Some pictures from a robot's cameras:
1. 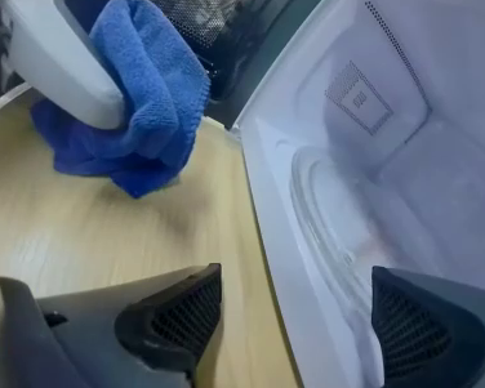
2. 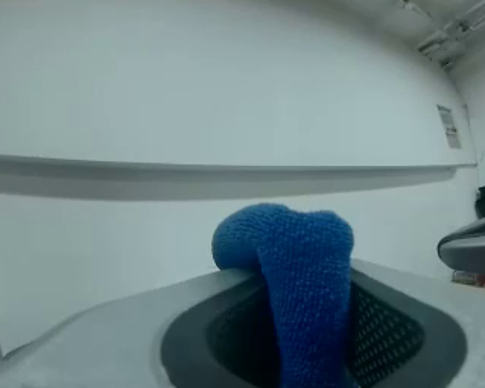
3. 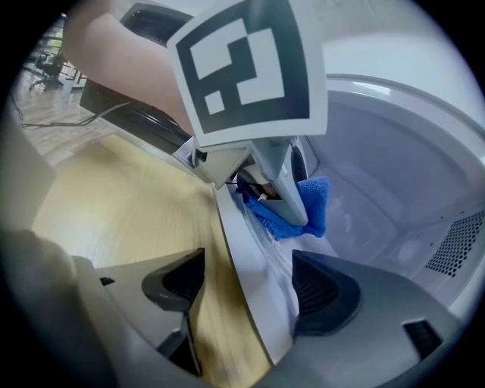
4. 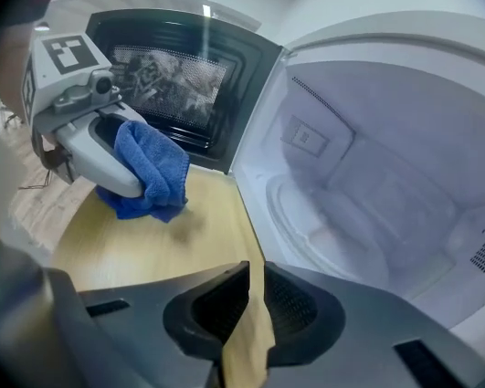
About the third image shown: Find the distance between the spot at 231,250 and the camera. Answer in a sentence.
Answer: The spot at 231,250 has a depth from the camera of 4.8 inches.
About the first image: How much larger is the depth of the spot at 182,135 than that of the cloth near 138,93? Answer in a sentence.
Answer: From the viewpoint, the spot at 182,135 is farther than the cloth near 138,93 by approximately 1.0 inches.
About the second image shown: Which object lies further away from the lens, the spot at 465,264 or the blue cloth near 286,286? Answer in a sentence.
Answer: In terms of distance to the camera, between the spot at 465,264 and the blue cloth near 286,286 the larger belongs to the spot at 465,264.
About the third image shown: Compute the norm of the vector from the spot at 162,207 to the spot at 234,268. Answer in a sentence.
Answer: A straight line from the spot at 162,207 to the spot at 234,268 would be 4.6 inches long.
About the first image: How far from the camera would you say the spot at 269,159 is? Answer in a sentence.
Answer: The estimated depth of the spot at 269,159 from the camera is 6.5 inches.
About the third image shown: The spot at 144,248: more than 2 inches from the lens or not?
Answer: yes
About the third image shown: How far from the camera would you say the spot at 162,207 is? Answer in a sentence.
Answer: Relative to the camera, the spot at 162,207 sits at a depth of 4.8 inches.
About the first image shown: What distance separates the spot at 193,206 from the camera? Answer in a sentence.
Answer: From the look of it, the spot at 193,206 is 6.0 inches from the camera.
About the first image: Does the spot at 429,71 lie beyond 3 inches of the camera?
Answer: yes
